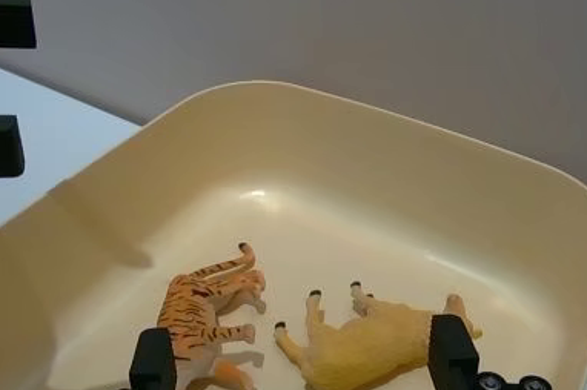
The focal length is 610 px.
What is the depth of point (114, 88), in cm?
48.1
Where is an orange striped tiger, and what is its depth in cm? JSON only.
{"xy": [208, 292], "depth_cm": 33.0}
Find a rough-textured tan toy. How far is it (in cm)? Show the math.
Position in the image: (348, 356)
Opposite edges: (290, 358), (416, 309)
Size in pixels = √((416 - 290)² + (358 - 309)²) = 135 px
True size ≈ 6.9 cm
Distance = focal length · true size / size in pixels = 610 · 6.9 / 135 = 31.2 cm
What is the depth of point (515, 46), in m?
0.272
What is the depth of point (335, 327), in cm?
33.0
